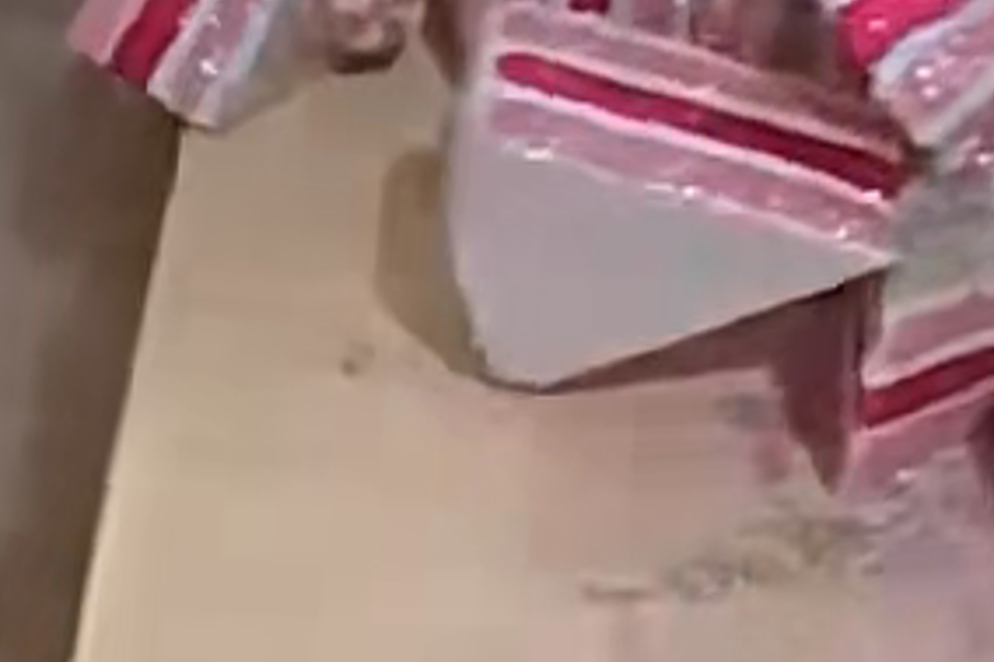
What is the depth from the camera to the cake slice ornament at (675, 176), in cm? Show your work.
Edge pixels: (443, 178), (906, 178)
True span across the line of sight ≈ 9.4 cm
Span in pixels = 906 - 443 = 463 px
Focal length ≈ 2120 px
Depth = focal length * true span / span in pixels = 2120 * 9.4 / 463 = 43.0 cm
